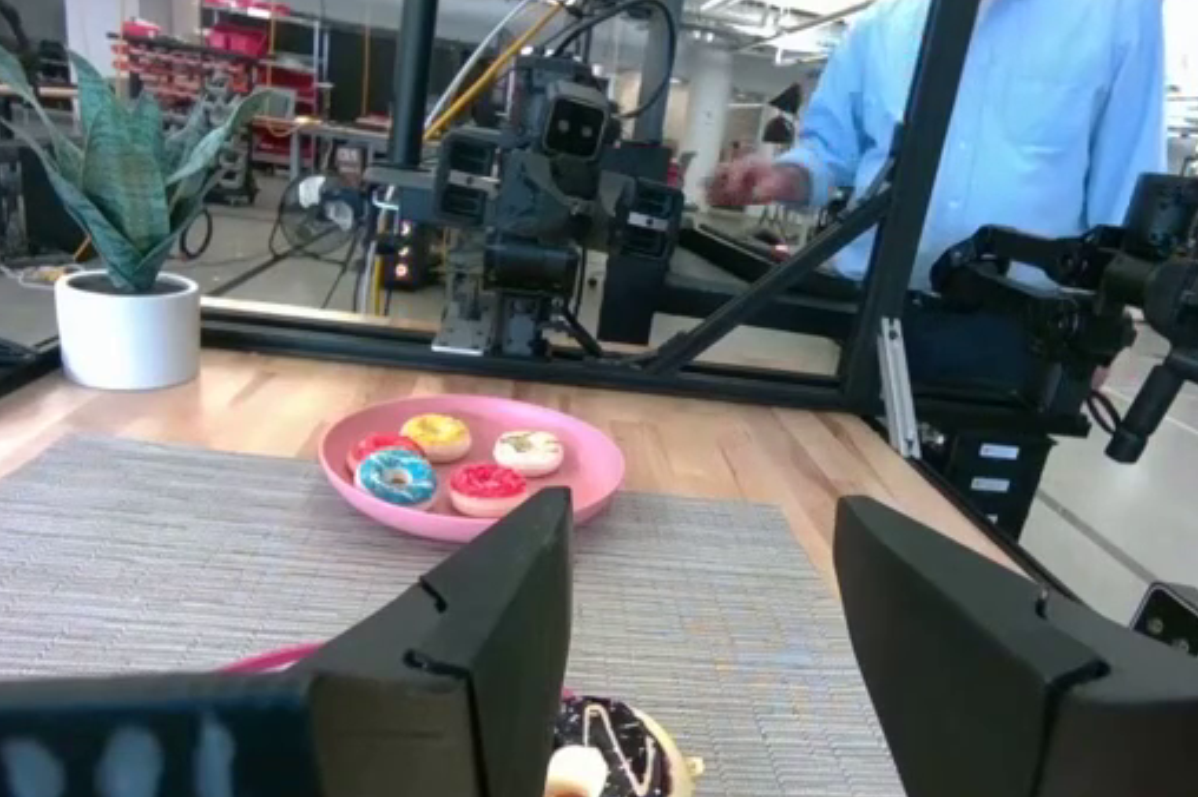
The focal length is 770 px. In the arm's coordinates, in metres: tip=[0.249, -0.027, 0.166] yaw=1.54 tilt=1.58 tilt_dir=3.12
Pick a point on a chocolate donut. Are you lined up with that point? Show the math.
Chocolate donut: at (616, 760)
Spot straight below the gripper: below the image
Offset right in the image ≈ 0.001 m
Offset up in the image ≈ 0.090 m
Image right, in the arm's axes = (cos(yaw), sin(yaw)) = (cos(1.54), sin(1.54)) = (0.031, 1.000)
Image up, in the arm's axes = (-sin(yaw), cos(yaw)) = (-1.000, 0.031)
Move = offset right · image right + offset up · image up = 0.001 · (0.031, 1.000) + 0.090 · (-1.000, 0.031) = (-0.090, 0.004) m
Target = tip + move = (0.249, -0.027) + (-0.090, 0.004) = (0.159, -0.023) m
Distance to move = √((-0.090)² + 0.004²) = 0.090 m
Lined up (within 0.02 m)? 0.090 ≥ 0.02, so no
